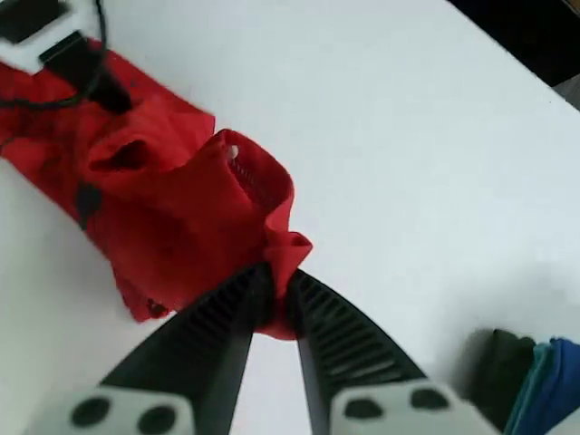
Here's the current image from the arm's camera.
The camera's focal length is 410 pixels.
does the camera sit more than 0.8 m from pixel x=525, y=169 no
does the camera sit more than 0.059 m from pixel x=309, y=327 yes
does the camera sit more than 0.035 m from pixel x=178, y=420 yes
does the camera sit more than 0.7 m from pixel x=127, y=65 no
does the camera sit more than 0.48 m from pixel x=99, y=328 no
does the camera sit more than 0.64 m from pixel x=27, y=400 no
